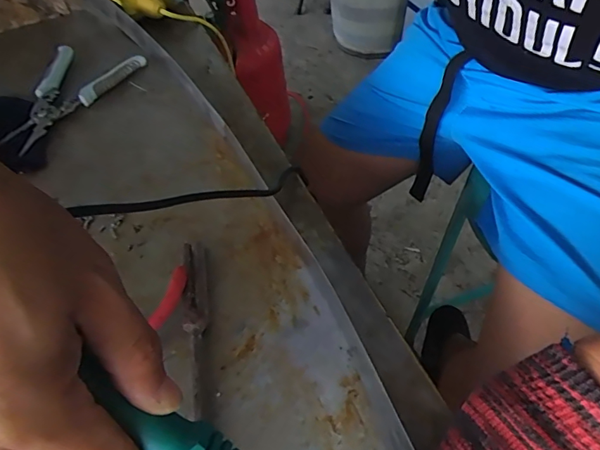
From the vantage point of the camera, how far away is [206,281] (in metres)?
0.407

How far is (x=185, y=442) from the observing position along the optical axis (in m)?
0.201

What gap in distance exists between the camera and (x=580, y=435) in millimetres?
244

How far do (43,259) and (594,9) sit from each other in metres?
0.261

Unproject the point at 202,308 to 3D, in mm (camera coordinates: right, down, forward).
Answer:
(-77, 67, 387)

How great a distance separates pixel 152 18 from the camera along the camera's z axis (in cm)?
72.9

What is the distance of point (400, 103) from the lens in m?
0.598

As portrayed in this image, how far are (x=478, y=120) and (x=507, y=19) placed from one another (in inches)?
8.86

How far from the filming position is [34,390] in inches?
6.08

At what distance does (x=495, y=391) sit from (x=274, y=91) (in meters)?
1.277

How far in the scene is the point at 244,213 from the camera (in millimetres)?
459

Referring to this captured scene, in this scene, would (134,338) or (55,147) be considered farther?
(55,147)

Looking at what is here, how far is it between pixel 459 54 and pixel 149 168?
13.79 inches

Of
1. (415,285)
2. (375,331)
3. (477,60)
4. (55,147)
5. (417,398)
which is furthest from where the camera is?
(415,285)

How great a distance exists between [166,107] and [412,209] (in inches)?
38.29

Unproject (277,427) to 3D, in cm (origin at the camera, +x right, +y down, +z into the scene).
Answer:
(-1.5, 13.8, 33.1)

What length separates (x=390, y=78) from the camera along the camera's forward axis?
60.9 cm

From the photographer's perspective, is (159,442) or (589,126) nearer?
(159,442)

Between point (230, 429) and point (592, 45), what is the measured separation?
32.6 cm

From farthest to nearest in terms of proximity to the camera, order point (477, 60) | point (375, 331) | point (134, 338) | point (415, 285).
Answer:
point (415, 285), point (477, 60), point (375, 331), point (134, 338)

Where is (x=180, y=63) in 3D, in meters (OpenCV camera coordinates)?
(-0.155, -0.211, 0.624)

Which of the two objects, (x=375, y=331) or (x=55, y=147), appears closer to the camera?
(x=375, y=331)

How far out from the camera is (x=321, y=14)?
2438mm
